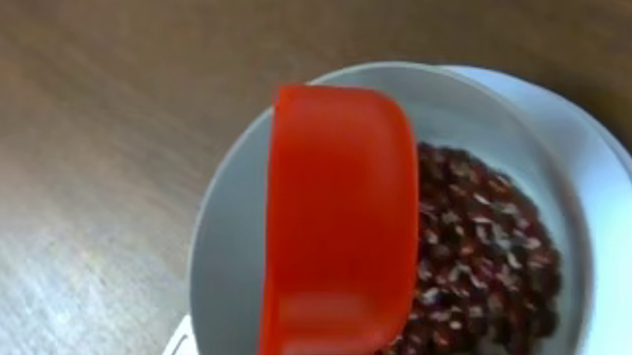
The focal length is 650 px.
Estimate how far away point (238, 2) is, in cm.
33.7
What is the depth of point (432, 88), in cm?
18.4
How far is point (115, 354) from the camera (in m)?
0.340
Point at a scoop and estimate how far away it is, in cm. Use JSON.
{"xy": [343, 183], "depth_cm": 11.6}
